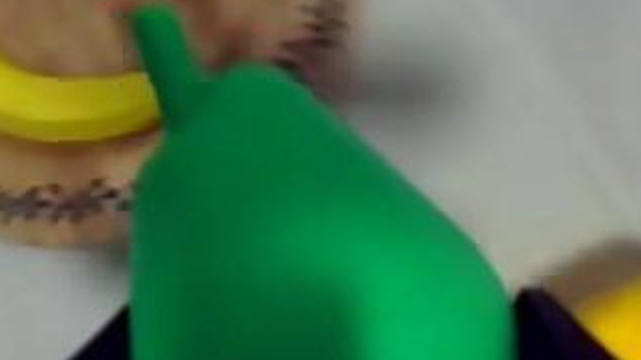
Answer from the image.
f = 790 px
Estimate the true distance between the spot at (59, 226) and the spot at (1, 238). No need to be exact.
3 cm

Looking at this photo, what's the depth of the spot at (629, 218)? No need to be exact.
42 cm

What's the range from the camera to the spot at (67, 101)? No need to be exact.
36 cm

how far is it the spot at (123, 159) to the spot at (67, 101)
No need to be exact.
4 cm

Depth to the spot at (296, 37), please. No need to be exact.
39 cm

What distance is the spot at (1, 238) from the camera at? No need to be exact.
37 cm

